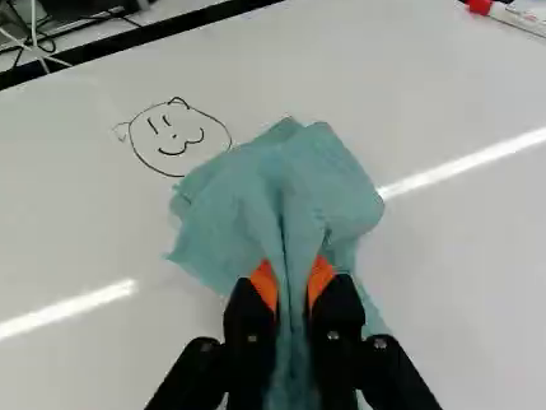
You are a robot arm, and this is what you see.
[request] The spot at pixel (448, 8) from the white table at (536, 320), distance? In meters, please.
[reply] 0.38 m
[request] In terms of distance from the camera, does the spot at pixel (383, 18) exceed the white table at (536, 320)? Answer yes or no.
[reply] yes
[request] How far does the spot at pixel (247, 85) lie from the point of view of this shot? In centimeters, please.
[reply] 35 cm
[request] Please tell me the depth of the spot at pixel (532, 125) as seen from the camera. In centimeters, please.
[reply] 29 cm
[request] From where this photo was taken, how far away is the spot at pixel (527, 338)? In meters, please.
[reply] 0.20 m
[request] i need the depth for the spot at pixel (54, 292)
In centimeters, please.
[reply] 26 cm
